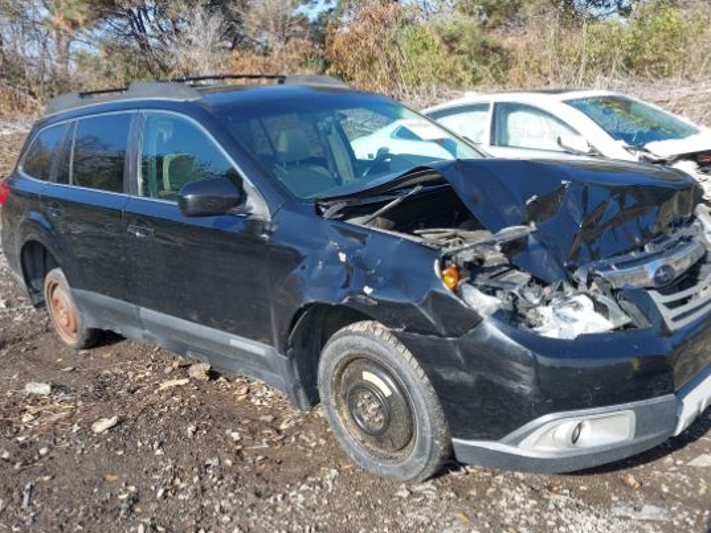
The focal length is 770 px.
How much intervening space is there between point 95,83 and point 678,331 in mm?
21457

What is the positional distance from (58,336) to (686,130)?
610 centimetres

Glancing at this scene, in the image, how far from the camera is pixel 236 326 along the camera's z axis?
4.08m

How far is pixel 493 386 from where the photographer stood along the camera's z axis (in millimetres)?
3042

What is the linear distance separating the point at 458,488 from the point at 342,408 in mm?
663

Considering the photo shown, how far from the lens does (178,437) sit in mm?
4211

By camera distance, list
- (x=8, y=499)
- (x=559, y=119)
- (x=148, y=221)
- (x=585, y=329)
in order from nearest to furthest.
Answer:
(x=585, y=329), (x=8, y=499), (x=148, y=221), (x=559, y=119)

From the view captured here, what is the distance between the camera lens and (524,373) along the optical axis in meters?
2.96

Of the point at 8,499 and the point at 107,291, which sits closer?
the point at 8,499

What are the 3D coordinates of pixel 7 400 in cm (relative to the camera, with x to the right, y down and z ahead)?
(-222, 85, 493)

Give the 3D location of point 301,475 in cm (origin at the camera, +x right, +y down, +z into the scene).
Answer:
(-26, 102, 372)

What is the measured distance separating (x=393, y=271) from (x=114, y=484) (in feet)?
5.86

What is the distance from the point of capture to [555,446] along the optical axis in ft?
9.99

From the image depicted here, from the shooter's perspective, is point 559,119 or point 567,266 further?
point 559,119

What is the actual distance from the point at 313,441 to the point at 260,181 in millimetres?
1390

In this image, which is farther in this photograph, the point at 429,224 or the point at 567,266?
the point at 429,224

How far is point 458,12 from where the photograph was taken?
16674mm

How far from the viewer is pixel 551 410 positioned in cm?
299

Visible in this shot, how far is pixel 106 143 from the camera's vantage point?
4.94 m

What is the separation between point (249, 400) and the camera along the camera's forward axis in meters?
4.66

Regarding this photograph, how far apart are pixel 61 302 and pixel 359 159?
274 cm

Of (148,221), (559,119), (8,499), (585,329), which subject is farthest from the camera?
(559,119)

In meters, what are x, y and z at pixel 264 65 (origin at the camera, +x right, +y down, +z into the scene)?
(-2.27, -5.01, 19.33)
